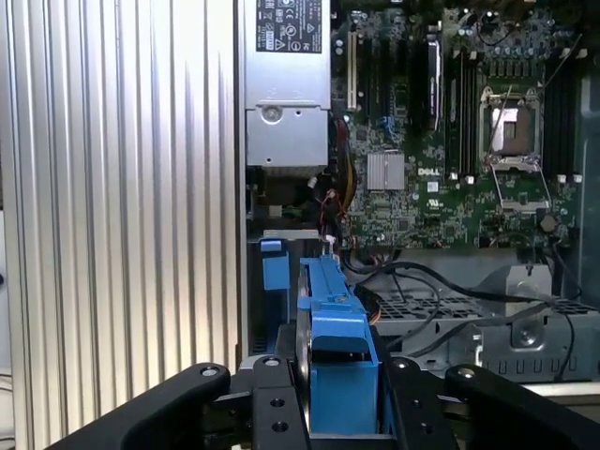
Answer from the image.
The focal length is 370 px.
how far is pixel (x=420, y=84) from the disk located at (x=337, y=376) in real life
0.36 metres.

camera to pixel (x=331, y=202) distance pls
0.38 metres.

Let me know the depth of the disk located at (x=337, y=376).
0.11 metres.

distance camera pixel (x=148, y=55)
0.43 metres.

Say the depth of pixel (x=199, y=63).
0.44 metres.

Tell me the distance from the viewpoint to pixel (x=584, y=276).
0.45 metres.

